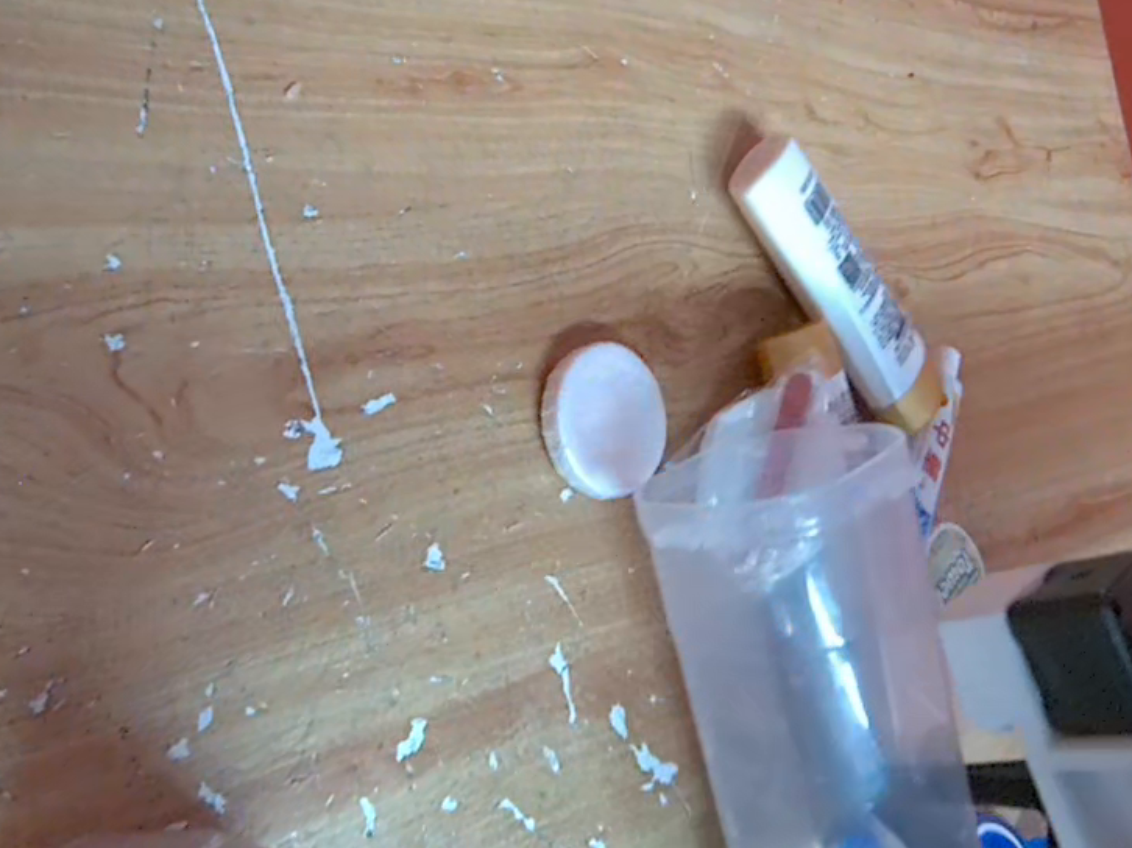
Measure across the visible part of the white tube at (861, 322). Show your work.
True size ≈ 13.3 cm
Endpoints: (750, 148), (927, 424)
Size in pixels = sqrt((927 - 750)^2 + (424 - 148)^2) = 328 px
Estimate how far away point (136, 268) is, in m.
0.26
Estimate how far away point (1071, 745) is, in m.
0.25
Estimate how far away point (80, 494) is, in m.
0.24
